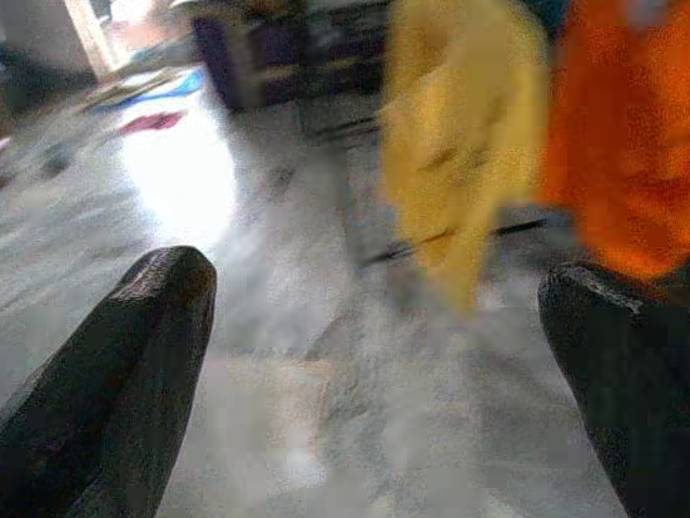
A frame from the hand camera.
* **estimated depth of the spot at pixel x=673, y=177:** 30.3 inches
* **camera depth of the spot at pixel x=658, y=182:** 31.1 inches
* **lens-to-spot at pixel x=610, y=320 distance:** 3.0 inches
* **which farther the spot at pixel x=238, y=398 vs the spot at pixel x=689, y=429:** the spot at pixel x=238, y=398
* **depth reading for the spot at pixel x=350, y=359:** 41.4 inches
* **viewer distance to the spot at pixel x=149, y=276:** 3.2 inches
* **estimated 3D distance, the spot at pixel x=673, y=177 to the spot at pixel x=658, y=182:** 0.9 inches
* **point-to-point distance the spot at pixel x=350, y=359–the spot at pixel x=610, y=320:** 39.2 inches
